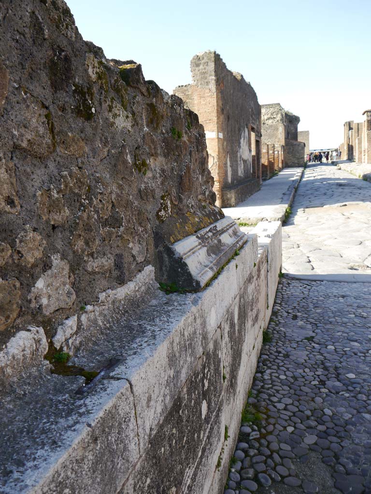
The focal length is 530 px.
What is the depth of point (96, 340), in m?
2.457
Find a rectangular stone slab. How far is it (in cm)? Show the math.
Location: (205, 253)
Edge pixels: (171, 281), (237, 226)
Size in pixels = √((237 - 171)² + (281 - 226)²) = 86 px
True size ≈ 45.0 cm
Distance = focal length · true size / size in pixels = 530 · 45.0 / 86 = 277.3 cm
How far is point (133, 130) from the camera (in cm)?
260.8
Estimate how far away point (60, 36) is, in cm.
241.9
